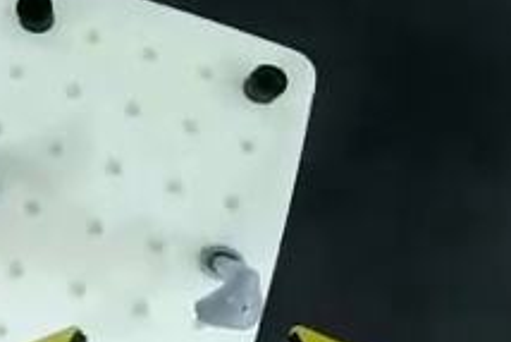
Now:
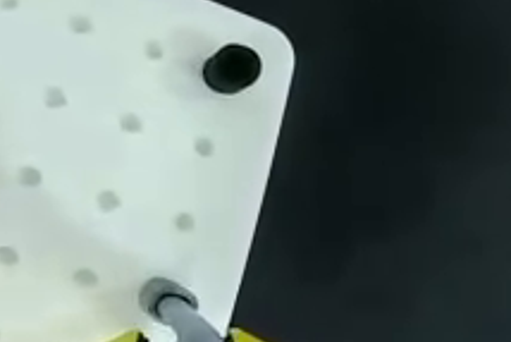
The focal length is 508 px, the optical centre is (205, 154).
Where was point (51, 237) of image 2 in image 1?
[129, 213]
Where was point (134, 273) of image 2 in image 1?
[194, 241]
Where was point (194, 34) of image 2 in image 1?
[236, 59]
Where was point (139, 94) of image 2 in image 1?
[195, 105]
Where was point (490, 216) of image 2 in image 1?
[498, 206]
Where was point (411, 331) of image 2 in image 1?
[430, 304]
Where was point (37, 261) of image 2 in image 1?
[117, 232]
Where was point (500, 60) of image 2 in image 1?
[501, 72]
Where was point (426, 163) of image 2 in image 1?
[435, 160]
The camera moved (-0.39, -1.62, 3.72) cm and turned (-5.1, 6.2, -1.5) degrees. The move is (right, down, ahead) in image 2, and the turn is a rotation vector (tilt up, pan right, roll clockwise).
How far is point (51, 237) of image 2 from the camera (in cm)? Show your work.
Same point in image 1: (129, 213)
Lens distortion: too large to triangulate
Depth: about 11.7 cm
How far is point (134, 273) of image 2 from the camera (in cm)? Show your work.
Same point in image 1: (194, 241)
Lens distortion: small
Without the rotation = (194, 241) rotated by (5.1, -6.2, 1.5) degrees = (137, 194)
Shift in y = 194 - 273 = -79 px
Pixels from centre = 194 - 154 = 40 px
Depth = (focal length * move down - pixels from centre * move ahead) / shift = (508 * (-1.62) - 40 * 3.72) / (-79) = (-822.96 - 148.8) / (-79) = -971.76 / (-79) = 12.3 cm
